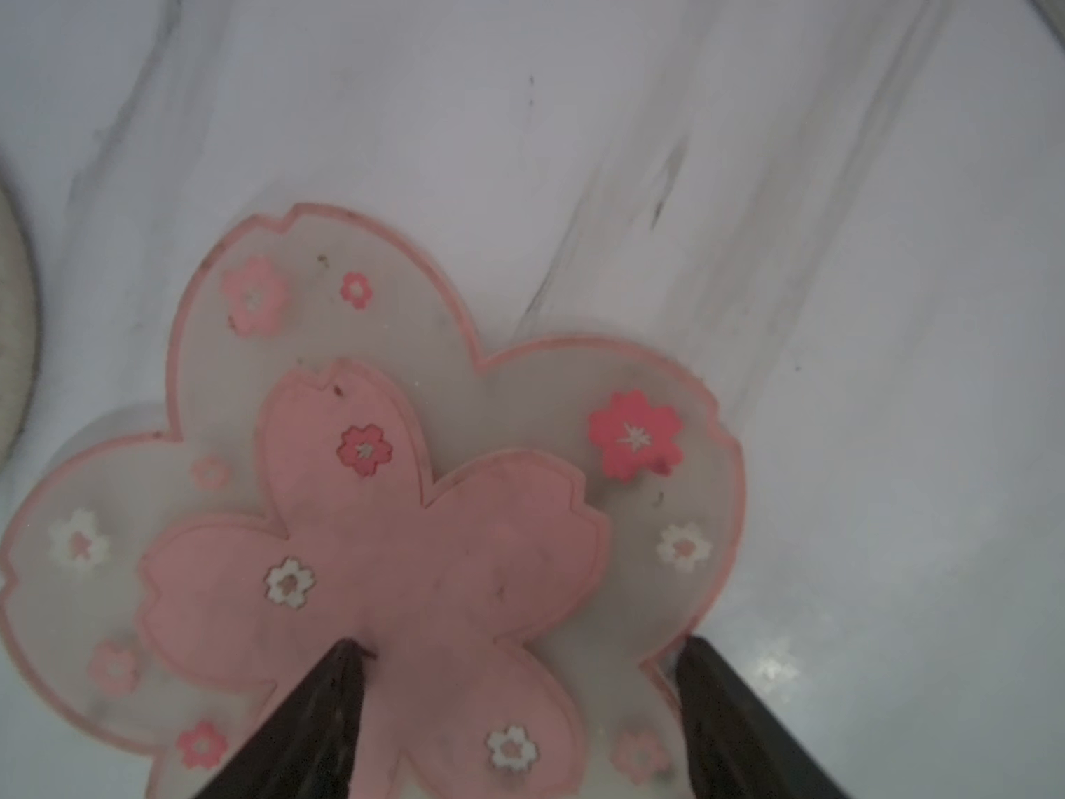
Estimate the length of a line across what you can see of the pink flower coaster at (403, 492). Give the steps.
Real size ≈ 14.7 cm
Opposite edges: (36, 487), (719, 589)
Size in pixels = √((719 - 36)² + (589 - 487)²) = 691 px
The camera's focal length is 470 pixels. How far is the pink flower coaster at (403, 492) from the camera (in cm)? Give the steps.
Depth = focal length × real size / size in pixels = 470 × 14.7 / 691 = 10.0 cm
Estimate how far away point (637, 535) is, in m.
0.094
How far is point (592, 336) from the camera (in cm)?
9.5
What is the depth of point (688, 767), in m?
0.098
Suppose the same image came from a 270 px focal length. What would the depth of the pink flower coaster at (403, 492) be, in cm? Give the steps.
Depth = focal length × real size / size in pixels = 270 × 14.7 / 691 = 5.7 cm
